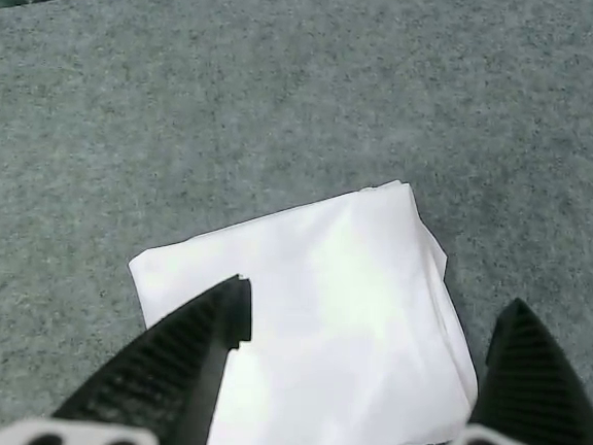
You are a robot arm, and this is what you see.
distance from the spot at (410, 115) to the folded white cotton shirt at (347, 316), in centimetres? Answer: About 14.6 cm
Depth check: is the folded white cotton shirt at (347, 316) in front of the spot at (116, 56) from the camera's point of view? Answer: Yes
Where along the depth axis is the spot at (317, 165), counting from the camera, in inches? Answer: About 12.1 in
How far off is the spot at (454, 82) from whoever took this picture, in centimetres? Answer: About 32.5 cm
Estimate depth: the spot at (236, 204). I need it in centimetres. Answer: About 29.8 cm
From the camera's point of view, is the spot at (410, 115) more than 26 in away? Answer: No
